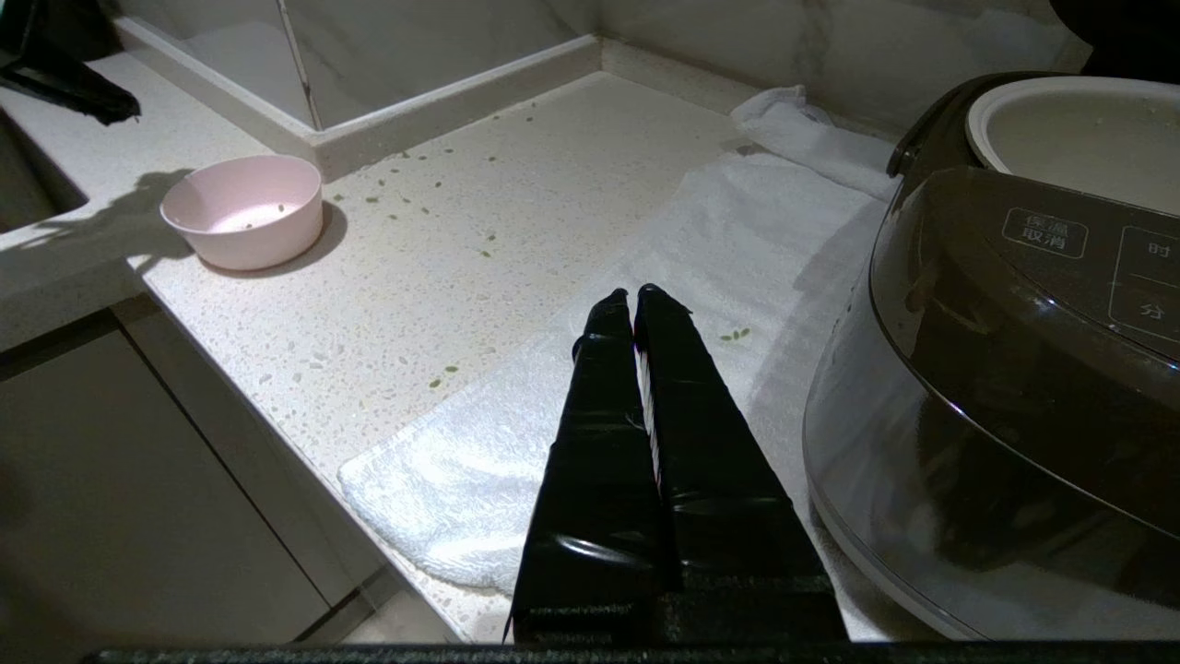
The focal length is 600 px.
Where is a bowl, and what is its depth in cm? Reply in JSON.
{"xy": [243, 206], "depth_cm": 54.3}
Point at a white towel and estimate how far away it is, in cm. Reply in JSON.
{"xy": [751, 247], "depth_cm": 51.0}
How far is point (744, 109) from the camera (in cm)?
60.7
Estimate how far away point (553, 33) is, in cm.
73.5
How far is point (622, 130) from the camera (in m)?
0.68
